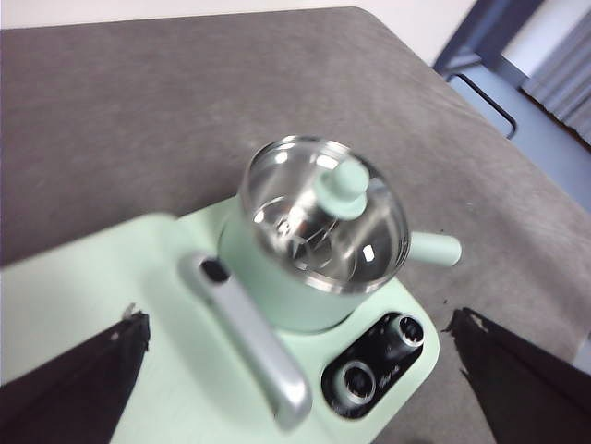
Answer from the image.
**Is point (118, 302) less than 50 cm from the camera? Return JSON.**
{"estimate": true}

**Is point (200, 339) nearer than 60 cm to the camera or not? Return JSON.**
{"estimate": true}

**Which has the larger depth value, point (18, 390) or point (331, 281)? Return JSON.**
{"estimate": "point (331, 281)"}

**Guess how far point (72, 228) is from the lens. I need it in cm. Return JSON.**
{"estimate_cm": 41.7}

**Of point (255, 394) and point (294, 331), which one is farther from the camera? Return JSON.**
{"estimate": "point (294, 331)"}

**Give the 3D distance separating point (72, 228) and point (294, 331). I need it in cm. Return JSON.**
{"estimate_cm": 24.1}

**How long would a straight line from point (18, 390) to point (200, 339) be? I need it in cm. Return JSON.**
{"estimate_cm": 23.8}

